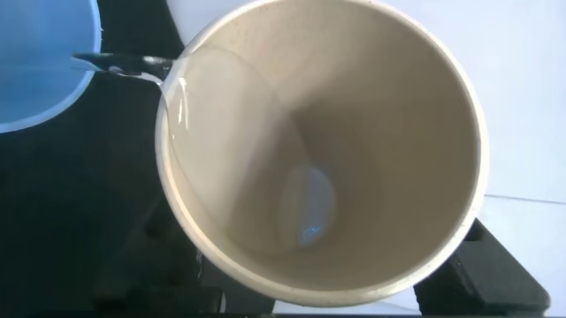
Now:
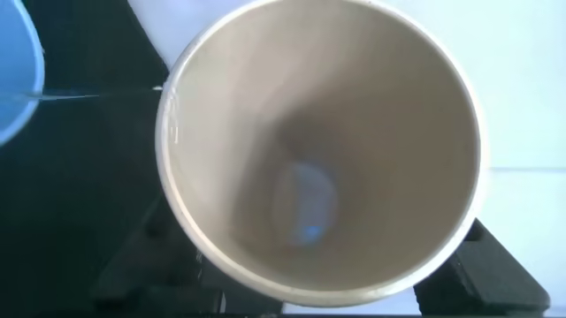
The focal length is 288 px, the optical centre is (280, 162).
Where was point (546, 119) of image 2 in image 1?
[557, 154]
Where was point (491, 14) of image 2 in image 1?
[513, 46]
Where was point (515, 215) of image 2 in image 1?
[517, 245]
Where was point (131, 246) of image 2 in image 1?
on the gripper
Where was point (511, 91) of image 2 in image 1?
[525, 123]
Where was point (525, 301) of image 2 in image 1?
on the gripper
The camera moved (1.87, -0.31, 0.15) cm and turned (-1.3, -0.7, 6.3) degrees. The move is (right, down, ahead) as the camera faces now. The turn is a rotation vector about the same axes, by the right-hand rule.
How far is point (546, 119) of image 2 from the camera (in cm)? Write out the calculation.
Same point in image 1: (557, 154)
Lens distortion: small
Without the rotation = (557, 154) rotated by (1.3, 0.7, -6.3) degrees = (561, 116)
Disparity in x = 561 - 546 = 15 px
Pixels from centre = 561 - 280 = 281 px
Depth = (focal length × move right - pixels from centre × move ahead) / disparity = (288 × 1.87 - 281 × 0.15) / 15 = (538.56 - 42.15) / 15 = 496.41 / 15 = 33.1 cm
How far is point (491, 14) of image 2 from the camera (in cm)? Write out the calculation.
Same point in image 1: (513, 46)
Lens distortion: small
Without the rotation = (513, 46) rotated by (1.3, 0.7, -6.3) degrees = (507, 11)
Disparity in x = 507 - 491 = 16 px
Pixels from centre = 507 - 280 = 227 px
Depth = (focal length × move right - pixels from centre × move ahead) / disparity = (288 × 1.87 - 227 × 0.15) / 16 = (538.56 - 34.05) / 16 = 504.51 / 16 = 31.5 cm
